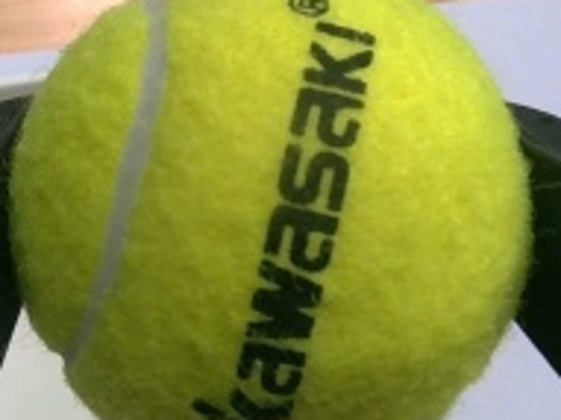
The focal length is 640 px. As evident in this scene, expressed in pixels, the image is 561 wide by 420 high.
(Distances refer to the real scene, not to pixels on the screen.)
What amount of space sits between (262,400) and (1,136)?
5.3 cm

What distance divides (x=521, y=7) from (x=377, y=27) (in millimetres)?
343

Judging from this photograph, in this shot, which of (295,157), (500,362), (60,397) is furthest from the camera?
(500,362)

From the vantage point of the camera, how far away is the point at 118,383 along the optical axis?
77mm

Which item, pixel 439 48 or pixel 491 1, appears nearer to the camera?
pixel 439 48

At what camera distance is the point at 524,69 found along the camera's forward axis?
1.153 ft

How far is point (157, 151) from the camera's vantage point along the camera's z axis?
0.227 ft

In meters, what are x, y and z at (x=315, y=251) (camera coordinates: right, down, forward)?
(0.004, 0.004, 0.070)

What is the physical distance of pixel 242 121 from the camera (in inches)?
2.70

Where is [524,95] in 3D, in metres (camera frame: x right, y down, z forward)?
(0.124, -0.059, 0.340)

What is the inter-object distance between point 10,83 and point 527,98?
26.8 cm

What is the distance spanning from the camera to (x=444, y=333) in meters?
0.076

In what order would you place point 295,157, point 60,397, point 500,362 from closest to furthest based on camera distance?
1. point 295,157
2. point 60,397
3. point 500,362

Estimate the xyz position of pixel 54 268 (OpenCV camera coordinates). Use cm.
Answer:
(-2.8, 0.7, 7.6)

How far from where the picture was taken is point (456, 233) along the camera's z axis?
75 millimetres

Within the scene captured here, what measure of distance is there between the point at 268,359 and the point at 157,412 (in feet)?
0.054

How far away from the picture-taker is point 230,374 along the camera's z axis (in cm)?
7.3

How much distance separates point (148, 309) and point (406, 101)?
37mm

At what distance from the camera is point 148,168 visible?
0.069m

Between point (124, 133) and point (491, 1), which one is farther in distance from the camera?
point (491, 1)

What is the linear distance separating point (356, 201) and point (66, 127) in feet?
0.117

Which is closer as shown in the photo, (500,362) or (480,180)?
(480,180)

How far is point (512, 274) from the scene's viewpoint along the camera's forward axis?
8.3 cm
